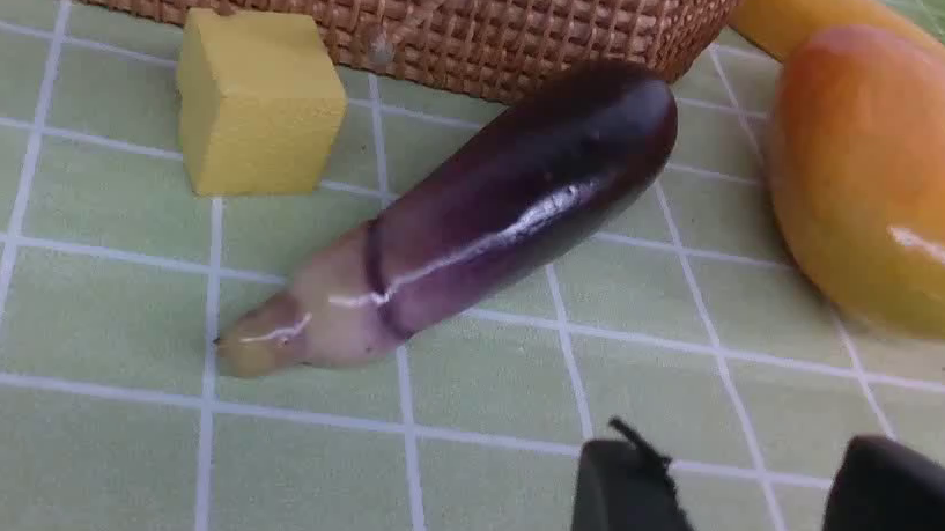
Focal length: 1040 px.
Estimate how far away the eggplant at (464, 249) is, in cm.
25.4
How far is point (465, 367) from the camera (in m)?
0.267
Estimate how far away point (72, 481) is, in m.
0.209
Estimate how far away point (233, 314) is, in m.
0.253
